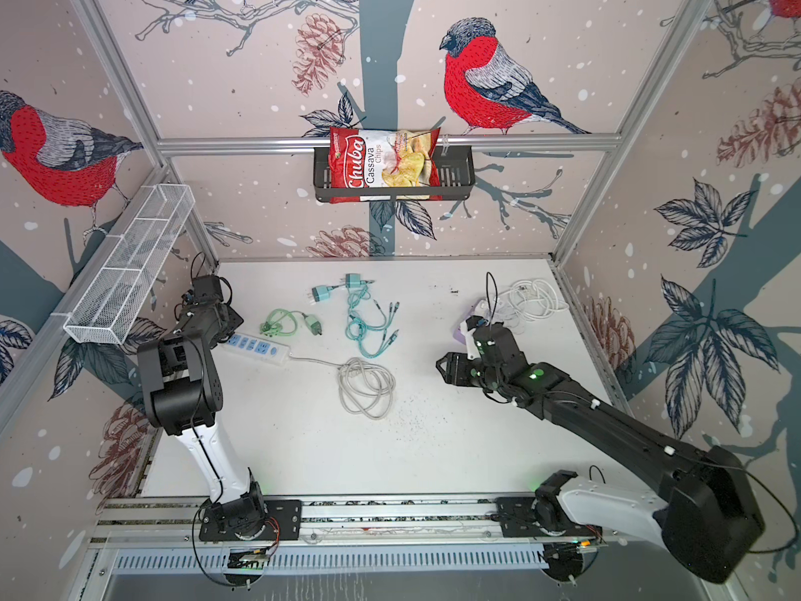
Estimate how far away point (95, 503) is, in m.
0.752
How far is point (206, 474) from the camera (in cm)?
59.3
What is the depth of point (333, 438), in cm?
85.8
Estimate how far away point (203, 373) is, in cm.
53.1
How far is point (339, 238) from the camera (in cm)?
123.9
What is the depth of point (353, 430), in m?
0.870
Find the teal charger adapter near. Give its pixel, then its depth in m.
(320, 294), 1.118 m
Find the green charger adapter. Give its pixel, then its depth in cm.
(314, 326), 102.5 cm
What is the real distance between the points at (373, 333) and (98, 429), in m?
0.672
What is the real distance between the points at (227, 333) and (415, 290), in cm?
56.6
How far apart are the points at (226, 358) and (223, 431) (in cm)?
44.4
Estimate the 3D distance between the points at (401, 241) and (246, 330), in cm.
58.1
